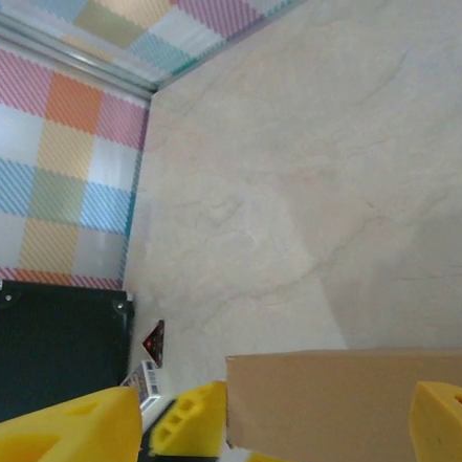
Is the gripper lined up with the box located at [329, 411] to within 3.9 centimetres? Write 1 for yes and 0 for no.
0
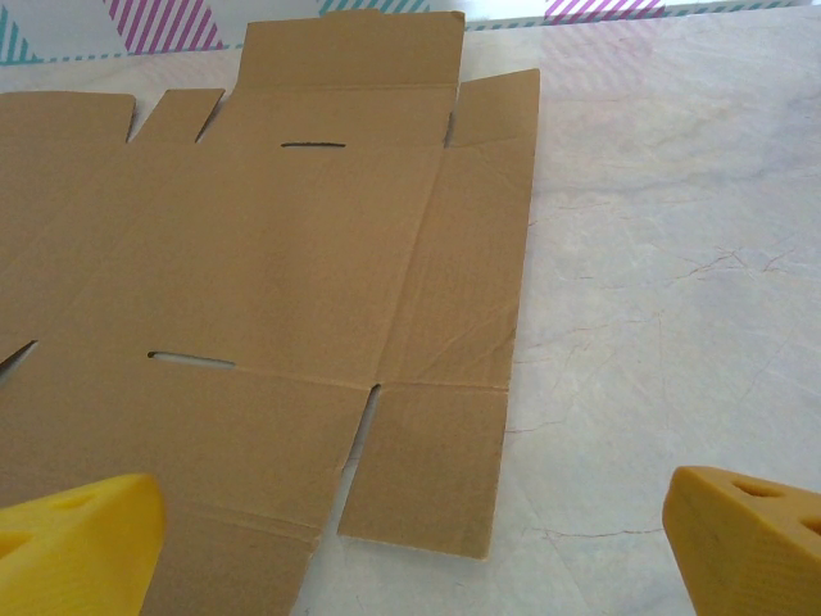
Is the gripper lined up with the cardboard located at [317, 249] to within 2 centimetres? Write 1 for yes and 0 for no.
0
